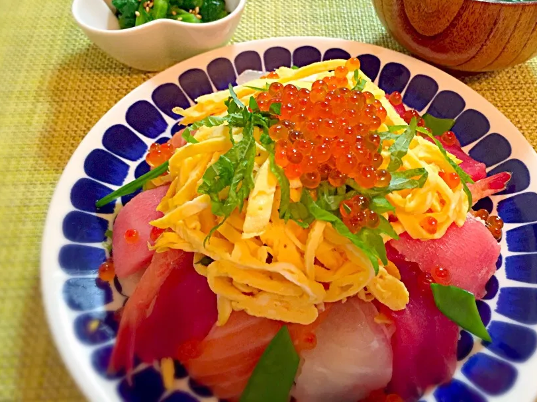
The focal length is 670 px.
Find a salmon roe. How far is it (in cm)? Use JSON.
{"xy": [327, 131], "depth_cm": 27.0}
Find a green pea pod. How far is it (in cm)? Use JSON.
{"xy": [460, 309], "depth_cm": 27.0}
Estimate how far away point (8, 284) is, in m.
0.288
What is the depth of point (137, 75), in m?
0.383
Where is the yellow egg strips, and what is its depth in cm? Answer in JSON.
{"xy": [281, 245], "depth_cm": 26.3}
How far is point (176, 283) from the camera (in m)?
0.277
